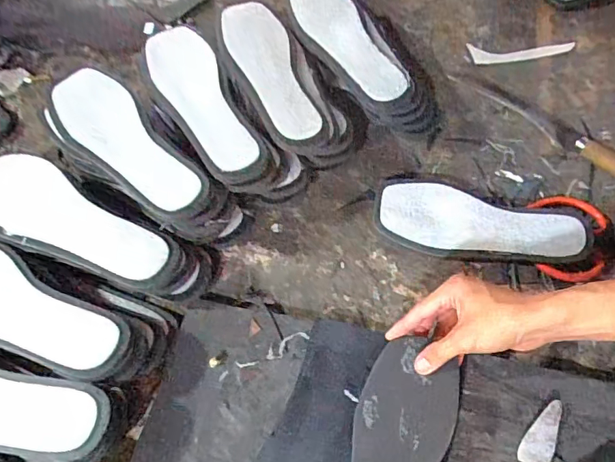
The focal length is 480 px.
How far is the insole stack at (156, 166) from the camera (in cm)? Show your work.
Opposite edges: (58, 82), (218, 243)
True size: about 26.7 cm
Apparent size = sqrt((218 - 58)^2 + (243 - 82)^2) = 227 px
Depth = focal length * true size / apparent size = 480 * 26.7 / 227 = 56.5 cm
